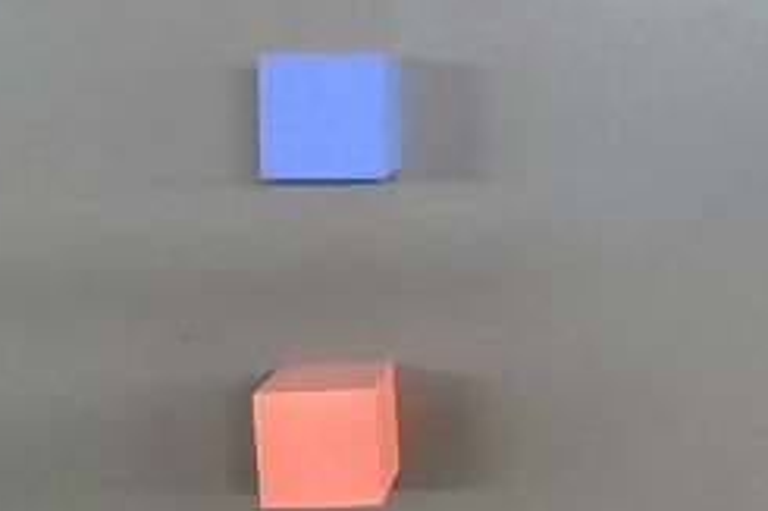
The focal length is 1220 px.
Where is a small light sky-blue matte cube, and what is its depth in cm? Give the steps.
Pixel: (324, 101)
Edges: (261, 117), (399, 117)
Size in pixels = 399 − 261 = 138 px
True size ≈ 6.6 cm
Distance from the camera = focal length × true size / size in pixels = 1220 × 6.6 / 138 = 58.3 cm
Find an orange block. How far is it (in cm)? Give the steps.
Pixel: (324, 421)
Edges: (255, 438), (396, 433)
Size in pixels = √((396 − 255)² + (438 − 433)²) = 141 px
True size ≈ 7.0 cm
Distance from the camera = focal length × true size / size in pixels = 1220 × 7.0 / 141 = 60.6 cm
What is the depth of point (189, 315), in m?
0.66
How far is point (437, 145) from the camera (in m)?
0.64
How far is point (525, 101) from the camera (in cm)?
64.0
